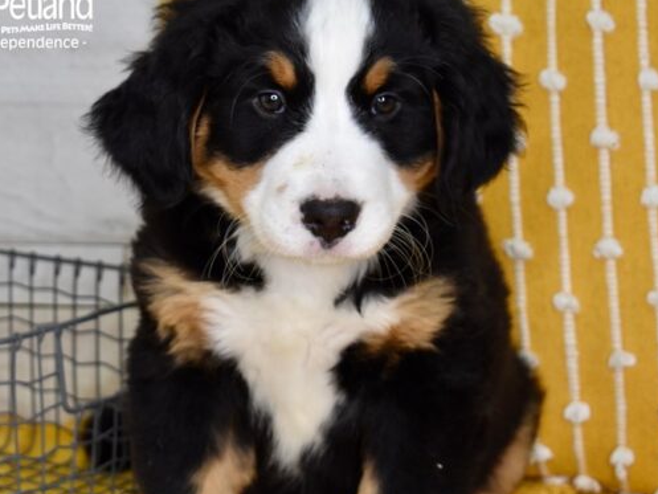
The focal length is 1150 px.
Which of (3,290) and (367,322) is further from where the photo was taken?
(3,290)

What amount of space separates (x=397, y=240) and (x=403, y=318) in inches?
5.2

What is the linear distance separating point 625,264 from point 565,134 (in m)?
0.30

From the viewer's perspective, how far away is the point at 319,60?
1.69 meters

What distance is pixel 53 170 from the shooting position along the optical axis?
2.91 m

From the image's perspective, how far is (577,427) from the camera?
2463mm

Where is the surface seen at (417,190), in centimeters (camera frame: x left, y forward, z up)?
(-14, 187, 9)

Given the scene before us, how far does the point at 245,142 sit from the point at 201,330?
0.34 meters

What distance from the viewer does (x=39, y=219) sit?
2.93 meters

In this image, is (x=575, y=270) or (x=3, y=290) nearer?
(x=575, y=270)

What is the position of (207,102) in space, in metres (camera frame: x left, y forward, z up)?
(0.19, 1.79, 0.22)

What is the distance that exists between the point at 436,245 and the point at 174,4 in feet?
1.93

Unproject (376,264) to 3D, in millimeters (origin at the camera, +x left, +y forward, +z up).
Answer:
(-79, 1914, -29)

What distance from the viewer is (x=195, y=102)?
1.77 meters

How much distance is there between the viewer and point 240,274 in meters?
1.89

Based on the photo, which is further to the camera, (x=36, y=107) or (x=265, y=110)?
(x=36, y=107)

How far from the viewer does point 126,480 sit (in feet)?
8.09

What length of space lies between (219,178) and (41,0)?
50.2 inches

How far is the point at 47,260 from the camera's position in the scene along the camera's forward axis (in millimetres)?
2758

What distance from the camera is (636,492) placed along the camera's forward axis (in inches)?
97.3

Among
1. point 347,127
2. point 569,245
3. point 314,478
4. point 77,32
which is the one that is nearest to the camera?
point 347,127

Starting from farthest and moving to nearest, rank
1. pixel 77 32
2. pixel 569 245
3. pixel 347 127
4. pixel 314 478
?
pixel 77 32, pixel 569 245, pixel 314 478, pixel 347 127

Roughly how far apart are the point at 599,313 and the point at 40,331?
3.73 ft
